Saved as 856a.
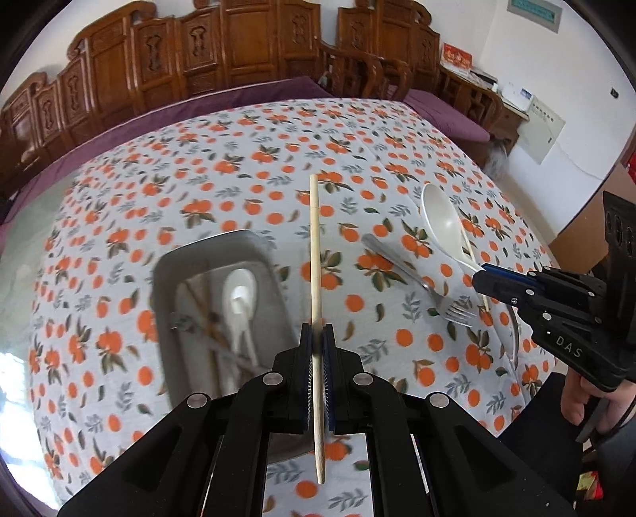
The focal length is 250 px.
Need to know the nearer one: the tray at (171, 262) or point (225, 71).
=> The tray at (171, 262).
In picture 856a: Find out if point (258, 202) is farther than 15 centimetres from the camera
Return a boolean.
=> True
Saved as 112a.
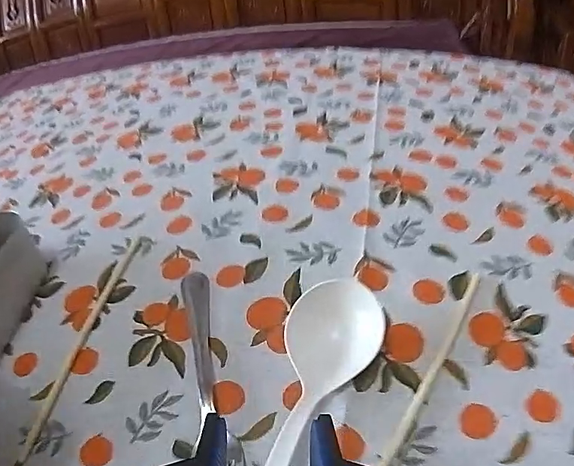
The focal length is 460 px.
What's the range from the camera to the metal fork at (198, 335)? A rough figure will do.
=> ~28 centimetres.
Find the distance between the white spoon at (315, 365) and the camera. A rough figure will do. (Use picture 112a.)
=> ~24 centimetres.
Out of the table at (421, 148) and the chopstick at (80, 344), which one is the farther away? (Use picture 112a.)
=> The table.
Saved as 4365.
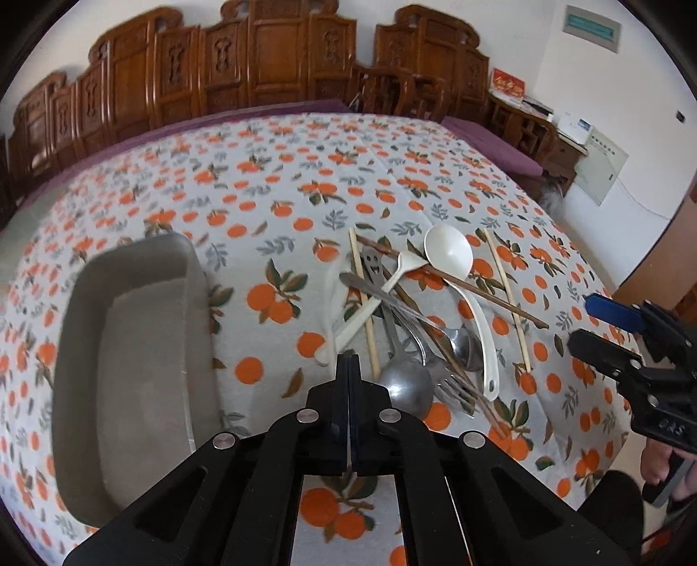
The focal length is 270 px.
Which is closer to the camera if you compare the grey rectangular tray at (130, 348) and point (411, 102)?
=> The grey rectangular tray at (130, 348).
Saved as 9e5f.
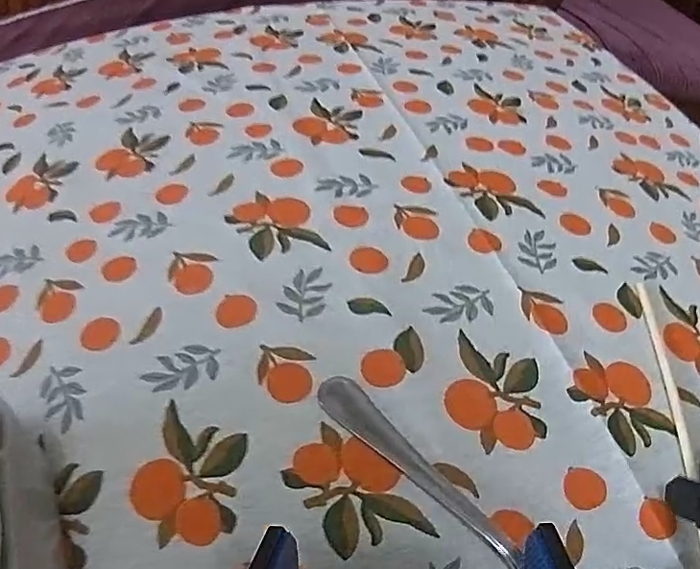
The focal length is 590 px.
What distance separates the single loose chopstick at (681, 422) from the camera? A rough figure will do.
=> ~25 centimetres.
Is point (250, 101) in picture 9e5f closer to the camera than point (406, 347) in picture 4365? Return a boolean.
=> False
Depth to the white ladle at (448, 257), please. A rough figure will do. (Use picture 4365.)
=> ~24 centimetres.
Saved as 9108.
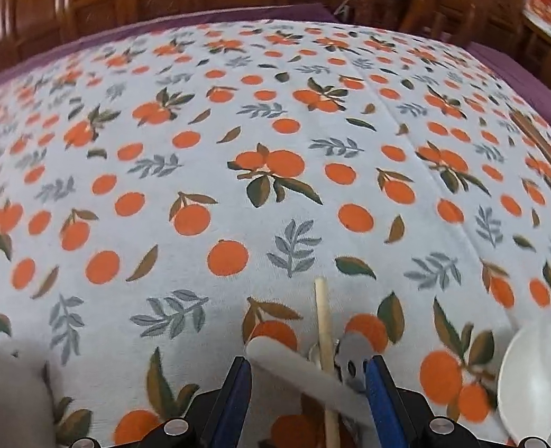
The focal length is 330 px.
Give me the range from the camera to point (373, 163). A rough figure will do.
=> ~22 centimetres.
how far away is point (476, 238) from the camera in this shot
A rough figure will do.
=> ~18 centimetres.
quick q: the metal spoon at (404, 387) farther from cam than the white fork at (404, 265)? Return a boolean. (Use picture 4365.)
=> False
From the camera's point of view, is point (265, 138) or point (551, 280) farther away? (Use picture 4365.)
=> Point (265, 138).
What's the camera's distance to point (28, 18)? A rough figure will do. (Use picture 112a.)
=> ~138 centimetres.
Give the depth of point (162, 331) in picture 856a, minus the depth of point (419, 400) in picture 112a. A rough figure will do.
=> -4 centimetres.
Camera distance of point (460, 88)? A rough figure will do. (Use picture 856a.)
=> ~95 centimetres.
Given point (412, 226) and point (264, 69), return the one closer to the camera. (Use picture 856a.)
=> Point (412, 226).
